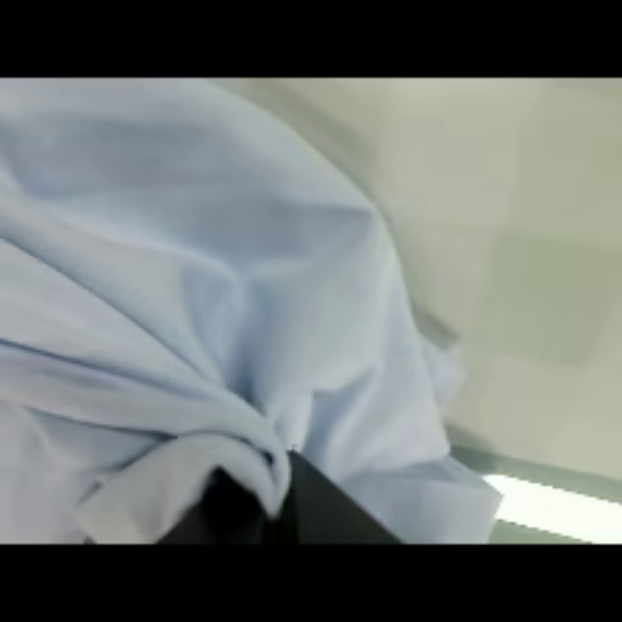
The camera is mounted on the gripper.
Of the surface at (517, 245) and the surface at (573, 515), the one farther from the camera is the surface at (573, 515).
The z-distance from the camera to the surface at (326, 242) is 19.0 cm.
The surface at (590, 298) has a depth from the camera of 19.7 cm.
The camera's distance to the surface at (462, 129) comes out to 18.0 cm.
